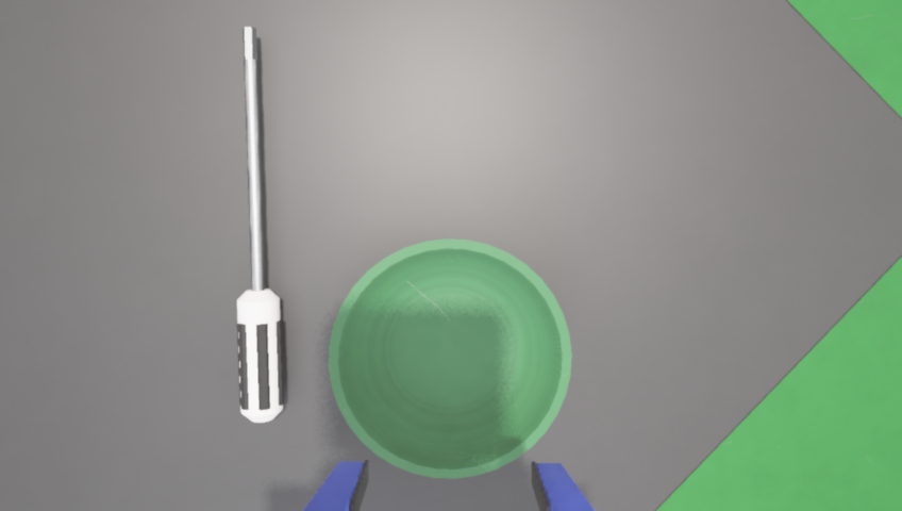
> Along the tool's pointing axis, how far past the tip is the bowl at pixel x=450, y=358? [inches]
2.9 inches
> From the wrist camera view, is the screwdriver on the gripper's left side? (yes/no)
Yes
> Range to the spot at pixel x=40, y=157? [inches]
7.9 inches
> Along the gripper's pointing direction, would the spot at pixel x=625, y=71 lie beyond a 1.5 inches advance? (yes/no)
Yes
